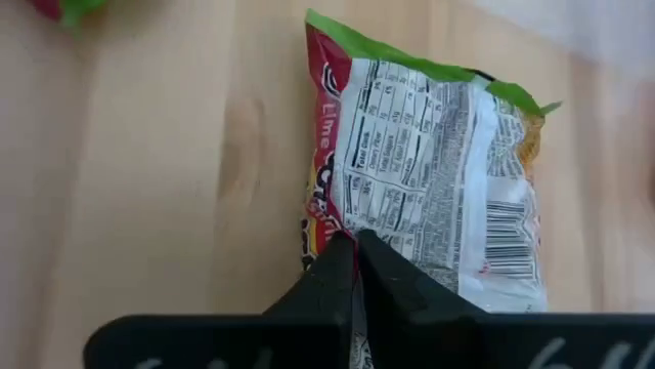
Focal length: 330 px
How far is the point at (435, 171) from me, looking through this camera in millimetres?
119 mm
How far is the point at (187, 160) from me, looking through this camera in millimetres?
115 mm
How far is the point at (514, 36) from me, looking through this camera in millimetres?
182 mm
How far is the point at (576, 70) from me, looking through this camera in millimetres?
201 mm
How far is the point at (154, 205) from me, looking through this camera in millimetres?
110 mm
